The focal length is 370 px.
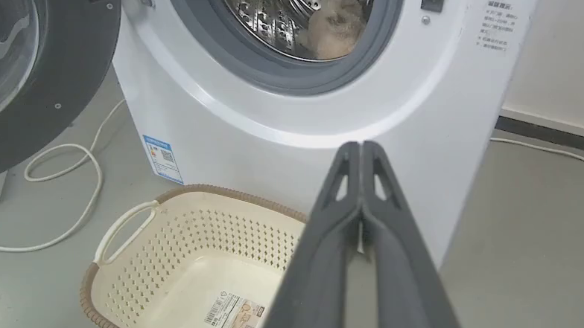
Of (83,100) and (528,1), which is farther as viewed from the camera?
(83,100)

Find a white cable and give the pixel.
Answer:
[100,179]

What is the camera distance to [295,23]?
32.08 inches

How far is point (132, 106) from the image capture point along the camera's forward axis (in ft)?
2.321

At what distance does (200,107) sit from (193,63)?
7.0cm

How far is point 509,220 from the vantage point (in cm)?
71.2

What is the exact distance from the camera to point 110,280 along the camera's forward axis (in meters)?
0.559

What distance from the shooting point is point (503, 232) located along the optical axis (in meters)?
0.693

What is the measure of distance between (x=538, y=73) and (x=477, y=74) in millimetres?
604

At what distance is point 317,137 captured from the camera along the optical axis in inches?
21.25

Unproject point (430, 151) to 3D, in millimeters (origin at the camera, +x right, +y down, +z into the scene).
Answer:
(173, -15, 439)

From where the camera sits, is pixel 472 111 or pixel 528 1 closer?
pixel 528 1

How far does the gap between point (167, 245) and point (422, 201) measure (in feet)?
1.380

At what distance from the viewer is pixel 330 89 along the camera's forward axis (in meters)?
0.483

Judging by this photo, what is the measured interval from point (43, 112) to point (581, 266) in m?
0.914

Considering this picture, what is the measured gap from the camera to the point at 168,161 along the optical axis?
767mm

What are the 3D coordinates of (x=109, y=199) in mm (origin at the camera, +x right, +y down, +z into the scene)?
(-377, 72, 832)
